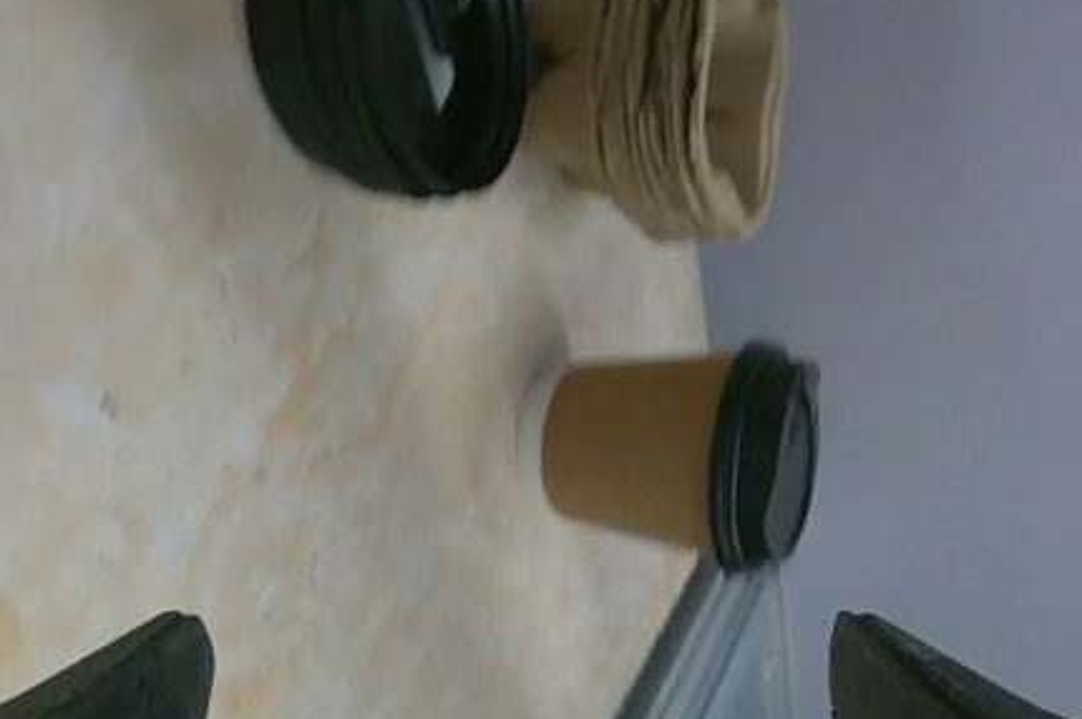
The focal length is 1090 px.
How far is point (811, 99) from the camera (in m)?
0.592
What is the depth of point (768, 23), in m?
0.431
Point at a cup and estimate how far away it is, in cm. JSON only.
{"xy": [673, 441], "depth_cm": 39.6}
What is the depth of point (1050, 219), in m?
0.574
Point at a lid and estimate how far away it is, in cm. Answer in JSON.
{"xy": [768, 398], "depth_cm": 38.5}
